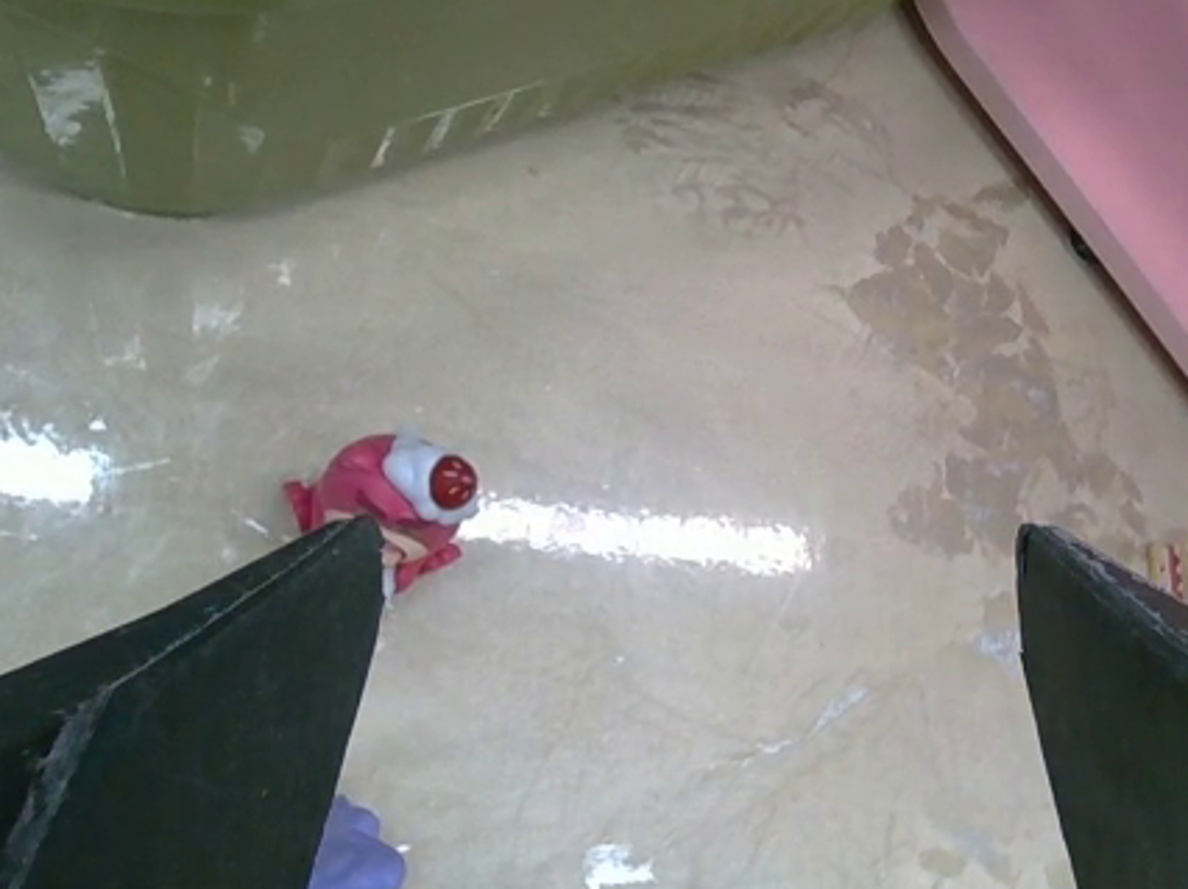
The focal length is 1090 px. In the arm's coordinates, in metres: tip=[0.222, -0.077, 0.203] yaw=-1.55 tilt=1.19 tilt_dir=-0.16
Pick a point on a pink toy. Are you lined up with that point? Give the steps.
Pink toy: at (397, 480)
Going straight down, the gripper lands at: (430, 632)
Gap right in the picture ≈ -0.021 m
Gap up in the picture ≈ 0.032 m
Picture right, in the arm's axes = (cos(yaw), sin(yaw)) = (cos(-1.55), sin(-1.55)) = (0.021, -1.000)
Picture up, in the arm's axes = (-sin(yaw), cos(yaw)) = (1.000, 0.021)
Move = gap right * picture right + gap up * picture up = -0.021 * (0.021, -1.000) + 0.032 * (1.000, 0.021) = (0.032, 0.022) m
New position = tip + move = (0.222, -0.077) + (0.032, 0.022) = (0.254, -0.055) m
Length of the move = sqrt(0.032^2 + 0.022^2) = 0.039 m
Lined up (within 0.02 m)? 0.039 >= 0.02, so no
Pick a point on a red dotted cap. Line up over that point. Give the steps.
Red dotted cap: at (453, 475)
Going straight down, the gripper lands at: (430, 632)
Gap right in the picture ≈ -0.009 m (measured parallel to the ground, though from here the point appears right of the landing spot)
Gap up in the picture ≈ 0.034 m
Picture right, in the arm's axes = (cos(yaw), sin(yaw)) = (cos(-1.55), sin(-1.55)) = (0.021, -1.000)
Picture up, in the arm's axes = (-sin(yaw), cos(yaw)) = (1.000, 0.021)
Move = gap right * picture right + gap up * picture up = -0.009 * (0.021, -1.000) + 0.034 * (1.000, 0.021) = (0.034, 0.010) m
New position = tip + move = (0.222, -0.077) + (0.034, 0.010) = (0.256, -0.067) m
Length of the move = sqrt(0.034^2 + 0.010^2) = 0.035 m
Already lined up (within 0.02 m)? 0.035 >= 0.02, so no
